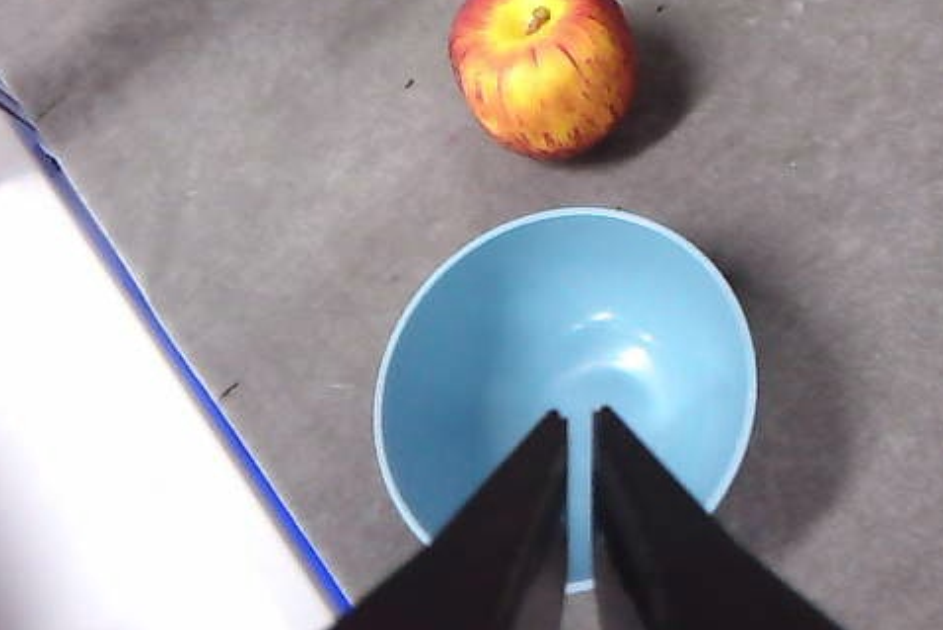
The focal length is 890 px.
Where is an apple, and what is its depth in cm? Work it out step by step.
Pixel: (541, 36)
Edge pixels: (467, 98), (624, 19)
Apparent size = sqrt((624 - 467)**2 + (98 - 19)**2) = 176 px
Physical size ~ 6.7 cm
Depth = focal length * physical size / apparent size = 890 * 6.7 / 176 = 33.9 cm
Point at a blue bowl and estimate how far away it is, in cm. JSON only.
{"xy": [575, 313], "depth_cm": 33.0}
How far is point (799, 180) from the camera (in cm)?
34.6
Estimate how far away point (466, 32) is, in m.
0.34
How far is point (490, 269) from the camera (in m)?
0.31
